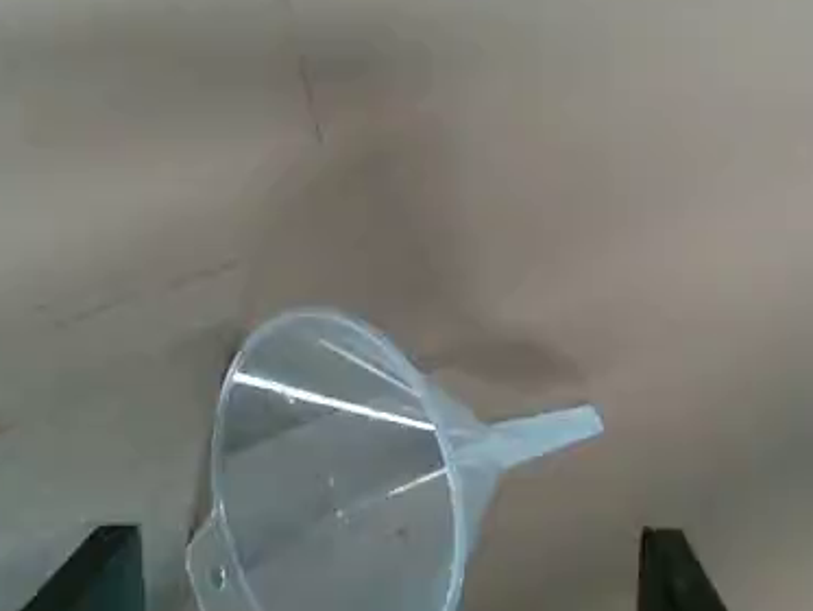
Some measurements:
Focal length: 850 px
Q1. In the direction the gripper is pointing, how far off is the funnel in cm? Number only.
A1. 9.7

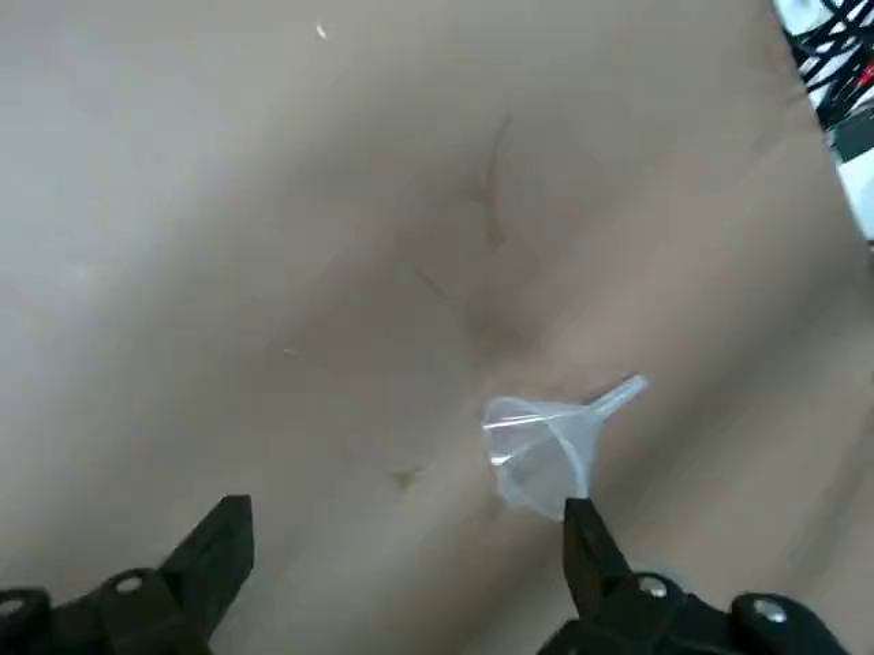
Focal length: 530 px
Q2. In the direction the gripper is pointing, how far off is the funnel in cm? Number only.
A2. 23.7

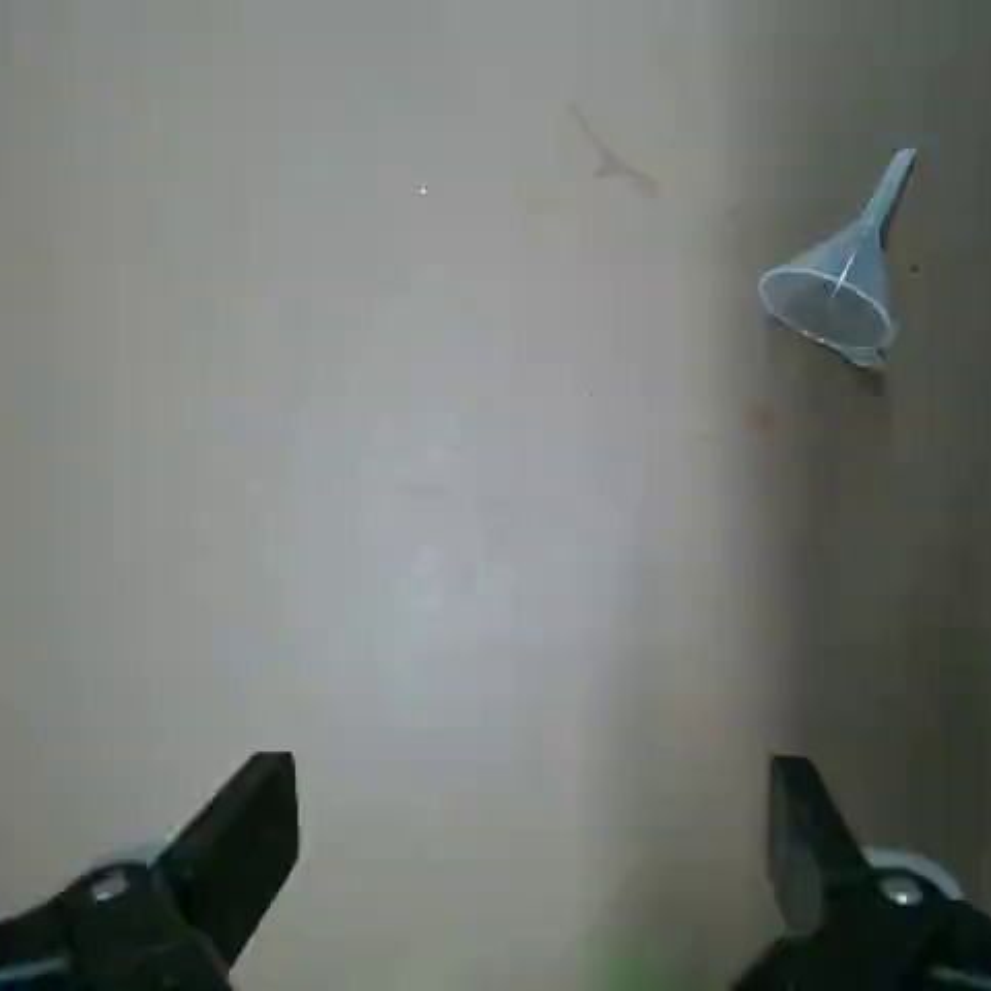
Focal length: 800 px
Q3. In the direction the gripper is pointing, how far off is the funnel in cm? Number only.
A3. 39.1

